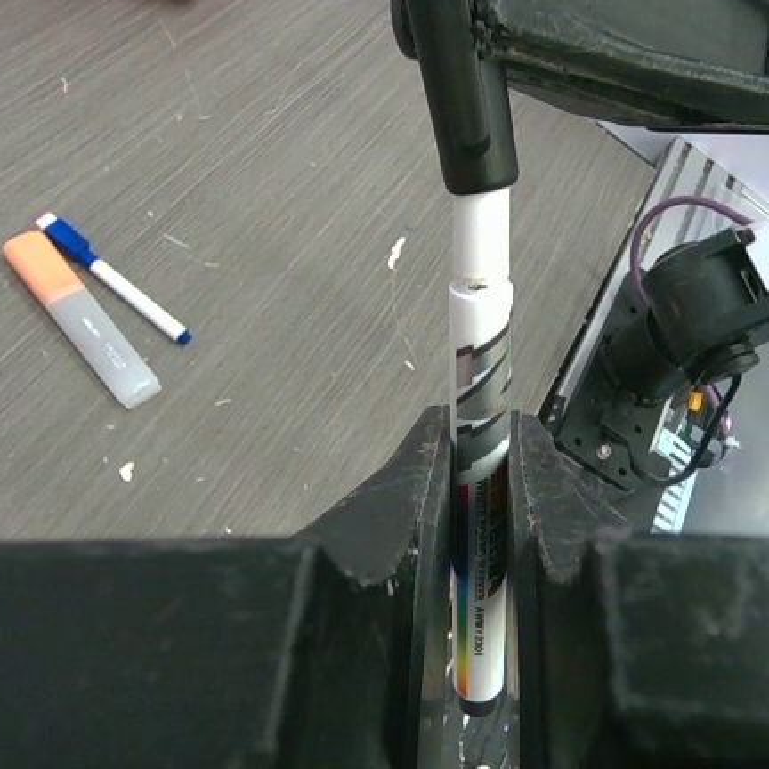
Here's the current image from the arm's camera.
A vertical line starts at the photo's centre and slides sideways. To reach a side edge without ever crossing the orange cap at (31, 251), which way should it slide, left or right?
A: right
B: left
A: right
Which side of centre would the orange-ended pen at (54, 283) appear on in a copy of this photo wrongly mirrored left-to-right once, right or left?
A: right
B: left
A: right
